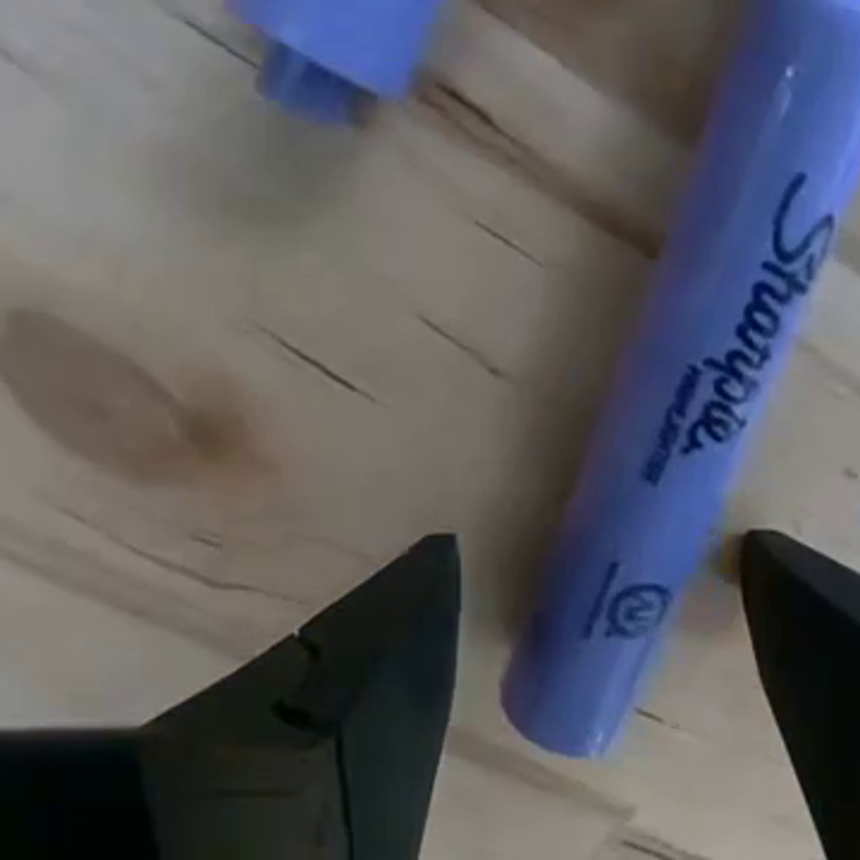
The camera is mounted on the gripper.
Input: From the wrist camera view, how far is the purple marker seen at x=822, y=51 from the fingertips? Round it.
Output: 7 cm.
